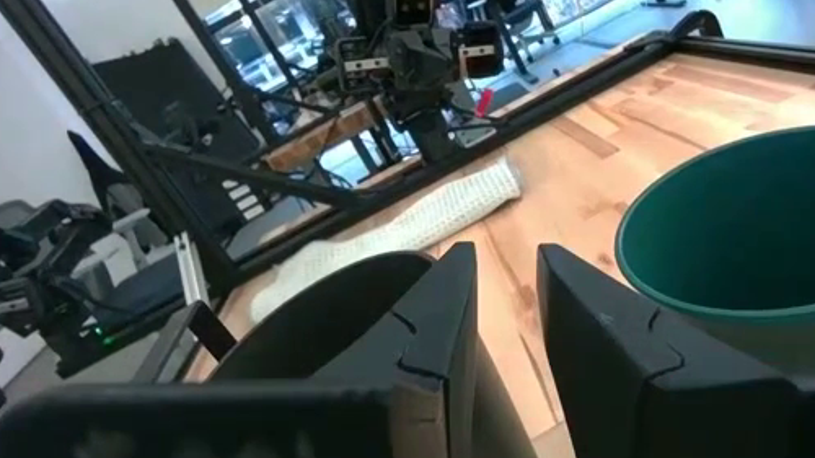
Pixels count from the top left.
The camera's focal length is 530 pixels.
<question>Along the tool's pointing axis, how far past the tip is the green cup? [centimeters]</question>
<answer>5.7 centimeters</answer>
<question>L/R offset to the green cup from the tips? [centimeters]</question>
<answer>right by 9.7 centimeters</answer>
